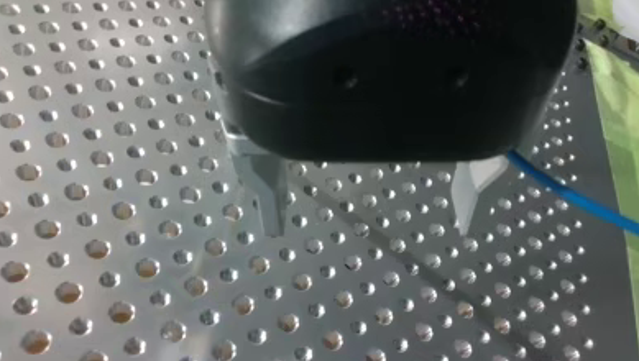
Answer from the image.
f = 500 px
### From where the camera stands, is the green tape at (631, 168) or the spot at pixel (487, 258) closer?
It looks like the spot at pixel (487, 258) is nearer.

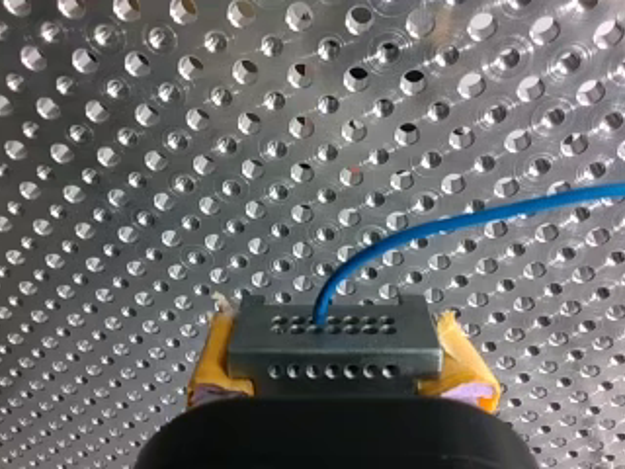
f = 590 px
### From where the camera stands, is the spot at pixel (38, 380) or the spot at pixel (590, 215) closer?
It looks like the spot at pixel (590, 215) is nearer.

